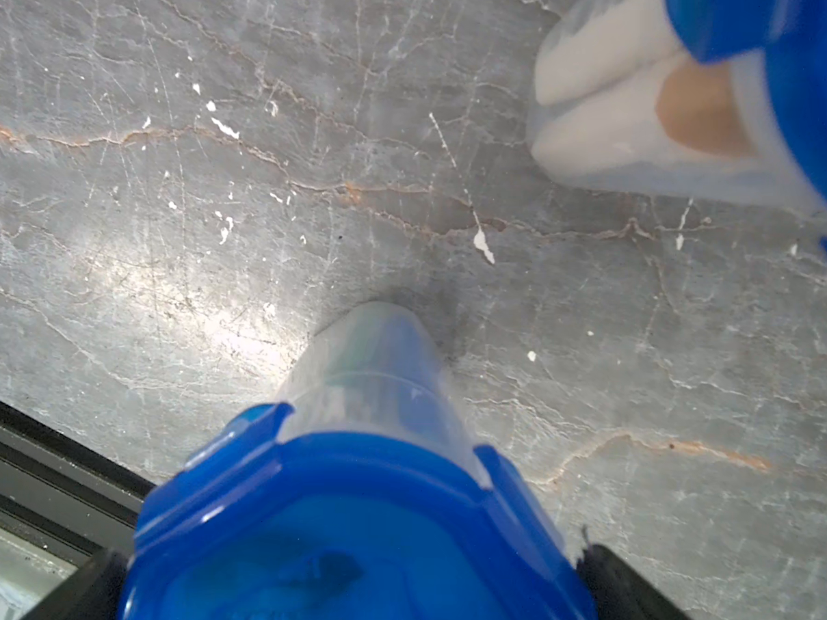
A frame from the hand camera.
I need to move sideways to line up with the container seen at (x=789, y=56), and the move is 0.06m right.
